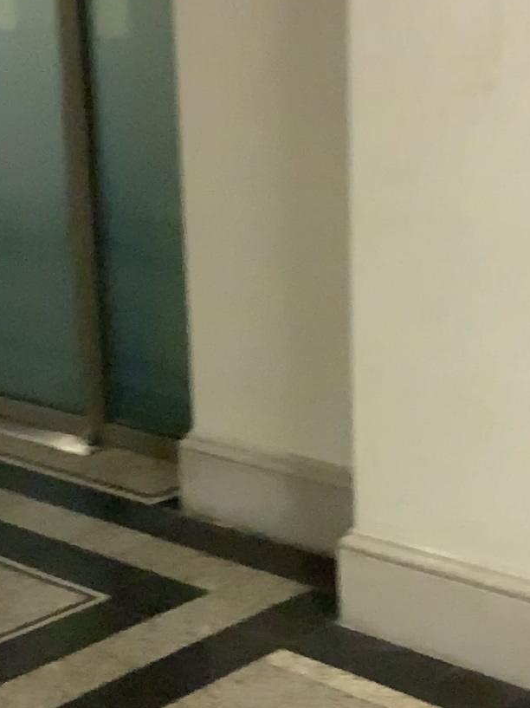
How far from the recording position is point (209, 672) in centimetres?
332

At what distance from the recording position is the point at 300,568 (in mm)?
3947

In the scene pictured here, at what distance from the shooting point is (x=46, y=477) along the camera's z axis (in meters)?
4.77

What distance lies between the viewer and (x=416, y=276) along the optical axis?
325 centimetres

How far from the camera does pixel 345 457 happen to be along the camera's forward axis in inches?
158

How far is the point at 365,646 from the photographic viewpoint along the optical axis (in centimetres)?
343

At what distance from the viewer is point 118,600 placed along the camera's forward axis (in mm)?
3755

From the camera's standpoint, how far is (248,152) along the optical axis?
4.03 metres

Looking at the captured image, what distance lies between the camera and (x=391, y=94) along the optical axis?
3.20m
